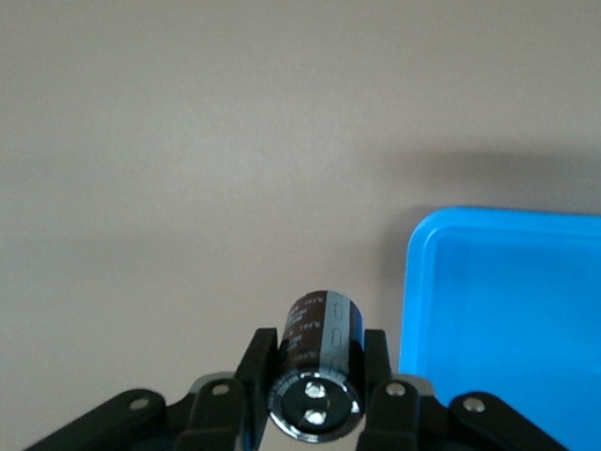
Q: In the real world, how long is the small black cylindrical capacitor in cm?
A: 5.1 centimeters.
